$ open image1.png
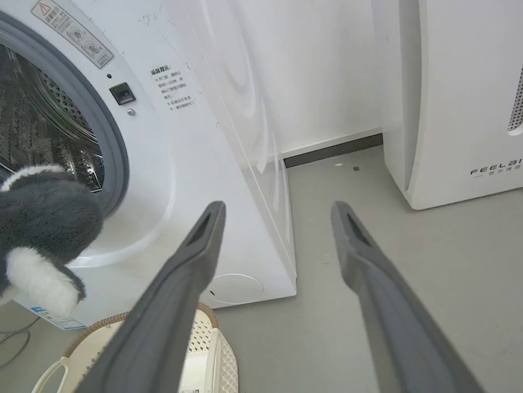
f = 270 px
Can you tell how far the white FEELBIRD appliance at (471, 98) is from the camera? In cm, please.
43.2
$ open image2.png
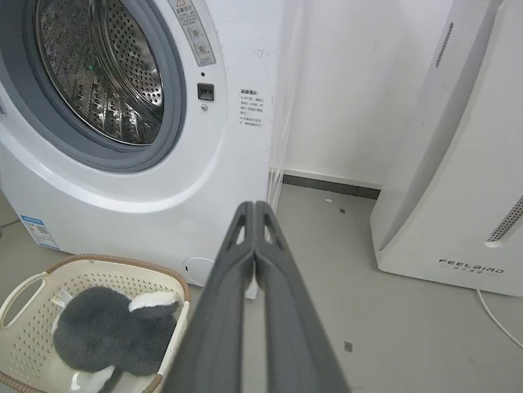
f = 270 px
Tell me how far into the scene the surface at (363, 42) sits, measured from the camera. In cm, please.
70.6
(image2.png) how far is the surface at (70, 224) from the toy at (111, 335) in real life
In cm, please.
29.0
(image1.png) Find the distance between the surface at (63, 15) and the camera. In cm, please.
27.0
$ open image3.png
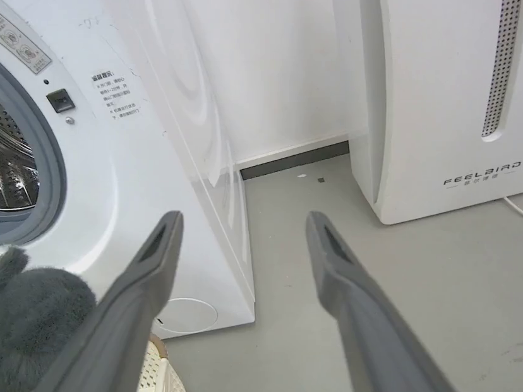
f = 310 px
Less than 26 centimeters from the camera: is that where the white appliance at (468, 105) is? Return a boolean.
False
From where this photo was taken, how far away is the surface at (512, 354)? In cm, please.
45.9
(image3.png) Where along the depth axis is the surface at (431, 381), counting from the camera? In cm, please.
6.2
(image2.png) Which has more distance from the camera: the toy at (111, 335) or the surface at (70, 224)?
surface at (70, 224)
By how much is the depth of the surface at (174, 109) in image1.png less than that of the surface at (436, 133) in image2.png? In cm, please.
20.3
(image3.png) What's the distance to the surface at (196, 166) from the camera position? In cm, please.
42.3
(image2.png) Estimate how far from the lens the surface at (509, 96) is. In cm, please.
40.8
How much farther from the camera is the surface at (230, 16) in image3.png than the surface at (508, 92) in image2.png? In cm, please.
31.6
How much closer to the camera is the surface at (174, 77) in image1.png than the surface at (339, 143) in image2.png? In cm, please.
60.3
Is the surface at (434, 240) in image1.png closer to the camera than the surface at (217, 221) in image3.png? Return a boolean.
False
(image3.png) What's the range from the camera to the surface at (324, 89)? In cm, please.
84.2
